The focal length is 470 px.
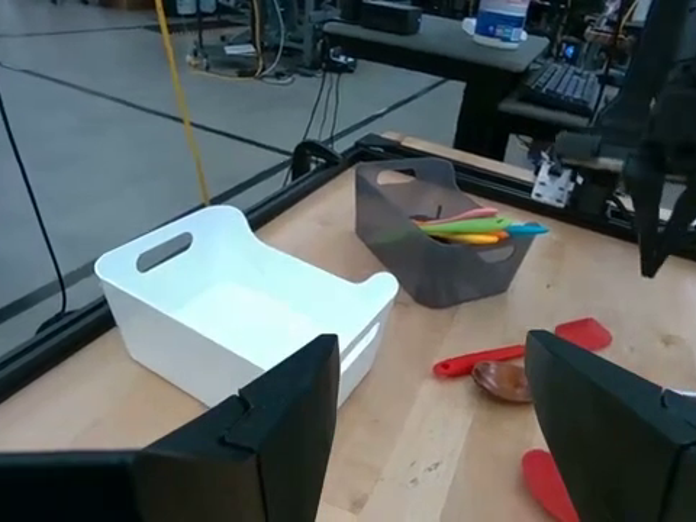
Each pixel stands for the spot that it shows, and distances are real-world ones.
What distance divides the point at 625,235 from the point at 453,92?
424.4cm

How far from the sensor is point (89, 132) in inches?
115.75

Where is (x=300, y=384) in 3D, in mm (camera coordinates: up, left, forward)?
(-21, 8, 79)

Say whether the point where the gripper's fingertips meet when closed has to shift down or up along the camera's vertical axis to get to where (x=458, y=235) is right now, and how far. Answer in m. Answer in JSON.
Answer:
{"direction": "up", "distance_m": 0.044}

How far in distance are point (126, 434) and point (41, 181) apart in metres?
2.503

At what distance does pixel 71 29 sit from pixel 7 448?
5.882 meters

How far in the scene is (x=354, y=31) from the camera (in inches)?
42.00

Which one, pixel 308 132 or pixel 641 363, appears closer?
pixel 641 363

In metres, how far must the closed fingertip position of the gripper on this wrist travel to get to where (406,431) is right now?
0.261

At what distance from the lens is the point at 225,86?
4.139 meters

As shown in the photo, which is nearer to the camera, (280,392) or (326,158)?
(280,392)

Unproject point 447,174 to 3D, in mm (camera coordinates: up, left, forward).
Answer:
(112, -129, 601)

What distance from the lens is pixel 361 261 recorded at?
1.741ft

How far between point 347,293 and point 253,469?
33.8cm

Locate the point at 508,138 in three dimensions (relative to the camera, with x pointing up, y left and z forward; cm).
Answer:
(27.5, -35.9, 102.6)

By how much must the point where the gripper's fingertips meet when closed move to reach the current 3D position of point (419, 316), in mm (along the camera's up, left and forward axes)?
(-35, -52, 350)

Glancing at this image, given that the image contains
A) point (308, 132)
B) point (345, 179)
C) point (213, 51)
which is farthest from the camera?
point (213, 51)

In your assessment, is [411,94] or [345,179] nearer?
[345,179]

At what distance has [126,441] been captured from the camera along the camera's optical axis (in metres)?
0.322

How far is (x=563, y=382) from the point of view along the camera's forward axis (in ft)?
0.272

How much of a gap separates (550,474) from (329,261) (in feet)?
0.999

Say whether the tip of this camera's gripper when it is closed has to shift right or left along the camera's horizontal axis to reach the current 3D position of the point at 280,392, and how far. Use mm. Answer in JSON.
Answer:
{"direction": "left", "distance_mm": 30}

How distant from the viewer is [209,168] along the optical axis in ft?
9.052

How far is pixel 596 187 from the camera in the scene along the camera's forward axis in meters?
0.647

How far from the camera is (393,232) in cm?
48.8

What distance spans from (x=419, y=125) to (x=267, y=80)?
5.466 ft

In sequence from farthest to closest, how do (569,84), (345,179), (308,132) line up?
1. (308,132)
2. (569,84)
3. (345,179)
